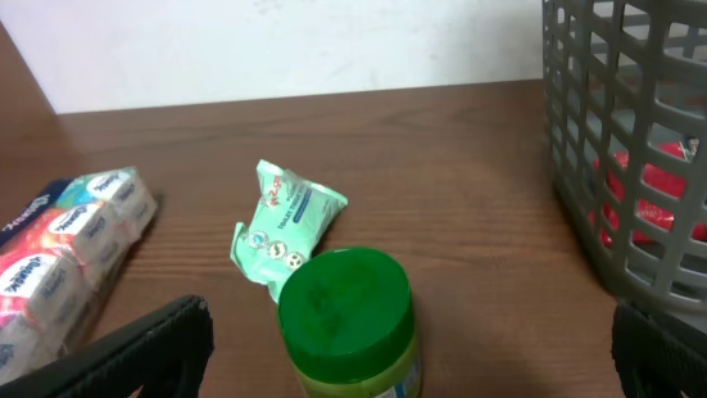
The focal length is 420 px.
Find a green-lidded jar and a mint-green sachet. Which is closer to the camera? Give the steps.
Green-lidded jar: pixel (345, 302), depth ~ 20.3 cm
Mint-green sachet: pixel (299, 206), depth ~ 33.7 cm
Depths: 20.3 < 33.7
Closer: green-lidded jar
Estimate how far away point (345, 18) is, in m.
0.563
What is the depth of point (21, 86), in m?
0.591
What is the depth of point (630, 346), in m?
0.085
